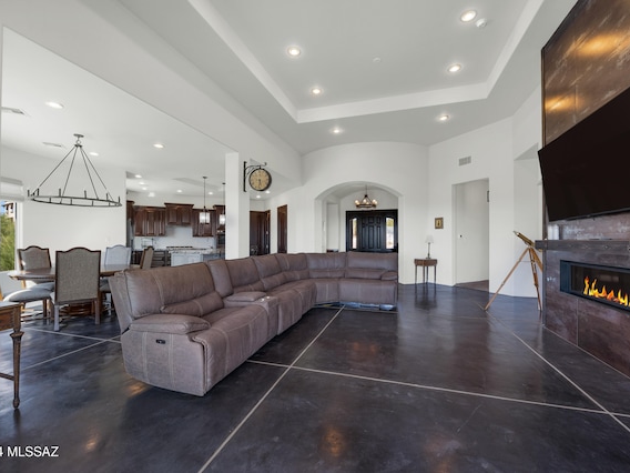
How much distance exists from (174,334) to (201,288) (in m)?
0.90

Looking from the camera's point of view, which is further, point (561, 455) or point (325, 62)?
point (325, 62)

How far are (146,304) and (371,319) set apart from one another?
287 cm

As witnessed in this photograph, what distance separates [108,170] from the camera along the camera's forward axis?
6.25 m

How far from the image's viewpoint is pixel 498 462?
4.70 ft

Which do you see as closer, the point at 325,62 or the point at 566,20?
the point at 566,20

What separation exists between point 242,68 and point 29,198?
171 inches

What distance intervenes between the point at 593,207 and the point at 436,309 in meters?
2.53

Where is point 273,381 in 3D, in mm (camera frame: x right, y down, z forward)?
(-343, 1200, 2297)

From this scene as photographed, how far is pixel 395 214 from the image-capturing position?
9840mm

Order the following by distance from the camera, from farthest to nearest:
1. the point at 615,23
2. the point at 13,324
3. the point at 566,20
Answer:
1. the point at 566,20
2. the point at 615,23
3. the point at 13,324

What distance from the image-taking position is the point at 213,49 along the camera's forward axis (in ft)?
11.5

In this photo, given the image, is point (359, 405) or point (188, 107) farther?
point (188, 107)

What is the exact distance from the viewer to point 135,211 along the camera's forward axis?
9.20m

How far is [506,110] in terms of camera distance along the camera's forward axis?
5.23 metres

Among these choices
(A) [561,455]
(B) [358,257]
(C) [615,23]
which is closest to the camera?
(A) [561,455]

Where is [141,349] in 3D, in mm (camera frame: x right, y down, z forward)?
(-1352, 879, 2175)

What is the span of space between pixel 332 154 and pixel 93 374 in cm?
652

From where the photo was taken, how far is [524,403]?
76.3 inches

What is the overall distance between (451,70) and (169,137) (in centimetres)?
460

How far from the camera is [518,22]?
3381 mm

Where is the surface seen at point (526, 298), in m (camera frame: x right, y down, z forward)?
(4.05, 1.18, 5.25)

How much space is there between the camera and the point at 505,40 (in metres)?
3.72
